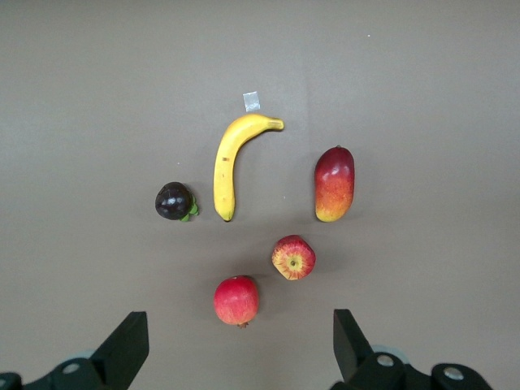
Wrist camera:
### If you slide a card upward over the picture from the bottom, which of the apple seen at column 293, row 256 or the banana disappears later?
the banana

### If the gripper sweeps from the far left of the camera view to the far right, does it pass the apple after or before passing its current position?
after

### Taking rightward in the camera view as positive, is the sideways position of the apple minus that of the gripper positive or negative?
positive

